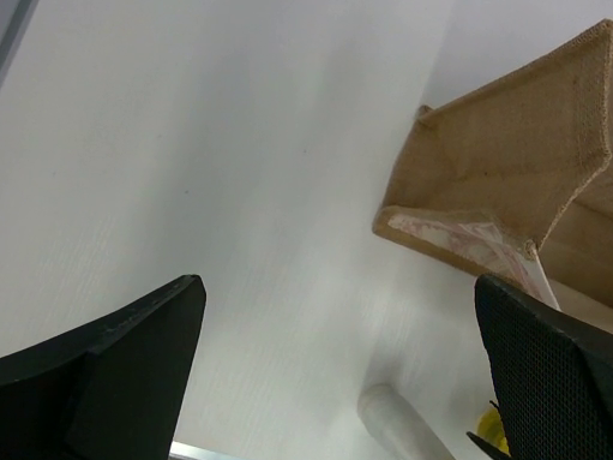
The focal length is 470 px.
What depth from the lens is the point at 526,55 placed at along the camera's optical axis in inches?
20.22

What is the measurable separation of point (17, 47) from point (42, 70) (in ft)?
0.10

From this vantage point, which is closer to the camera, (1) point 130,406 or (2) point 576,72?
(1) point 130,406

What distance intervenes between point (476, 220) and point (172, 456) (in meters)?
0.35

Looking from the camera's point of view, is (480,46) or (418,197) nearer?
(418,197)

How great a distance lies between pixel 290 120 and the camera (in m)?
0.47

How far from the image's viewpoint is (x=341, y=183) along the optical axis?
1.559ft

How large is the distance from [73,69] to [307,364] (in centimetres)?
35.3

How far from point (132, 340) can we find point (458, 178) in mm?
372

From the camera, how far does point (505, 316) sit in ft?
0.39

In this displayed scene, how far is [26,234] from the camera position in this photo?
0.42 meters

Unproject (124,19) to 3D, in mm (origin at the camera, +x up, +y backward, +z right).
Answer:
(194, -439, -168)

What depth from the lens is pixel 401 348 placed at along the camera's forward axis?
0.49m

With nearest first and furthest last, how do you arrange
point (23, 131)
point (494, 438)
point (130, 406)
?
point (130, 406)
point (23, 131)
point (494, 438)

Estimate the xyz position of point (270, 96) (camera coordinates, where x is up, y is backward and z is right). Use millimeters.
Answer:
(131, -462, -35)

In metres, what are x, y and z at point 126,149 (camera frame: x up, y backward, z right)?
(0.074, -0.439, -0.165)

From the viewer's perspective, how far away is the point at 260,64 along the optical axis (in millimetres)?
461

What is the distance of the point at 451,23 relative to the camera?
498 millimetres

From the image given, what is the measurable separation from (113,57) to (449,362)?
452mm

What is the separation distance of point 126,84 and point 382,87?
24.9cm

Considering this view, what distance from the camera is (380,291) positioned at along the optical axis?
0.48 metres

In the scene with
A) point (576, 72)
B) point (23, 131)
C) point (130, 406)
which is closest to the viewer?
point (130, 406)

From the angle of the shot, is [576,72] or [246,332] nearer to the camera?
[576,72]
